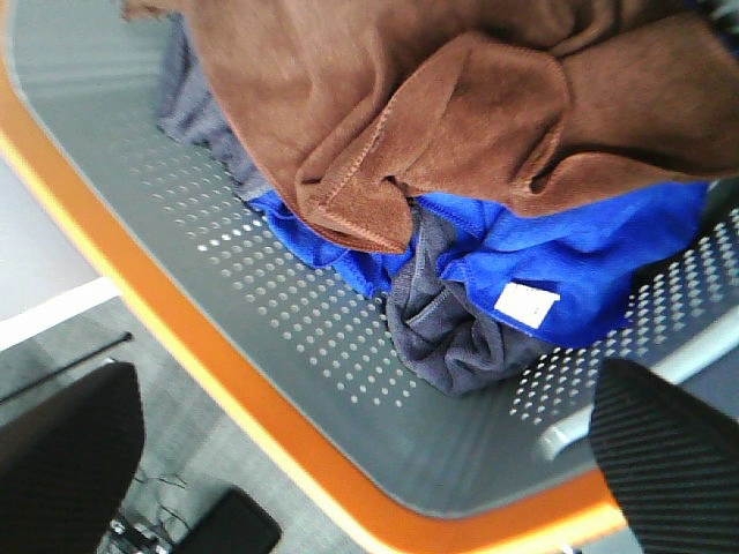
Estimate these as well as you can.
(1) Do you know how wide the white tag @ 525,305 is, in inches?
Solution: Approximately 1.0 in.
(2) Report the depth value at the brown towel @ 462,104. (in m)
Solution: Approximately 0.281 m.
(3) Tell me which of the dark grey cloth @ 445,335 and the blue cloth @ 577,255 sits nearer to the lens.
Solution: The blue cloth.
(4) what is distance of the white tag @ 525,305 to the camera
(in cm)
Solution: Approximately 32.2 cm.
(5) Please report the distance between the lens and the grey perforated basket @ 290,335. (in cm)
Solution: Approximately 32.4 cm.
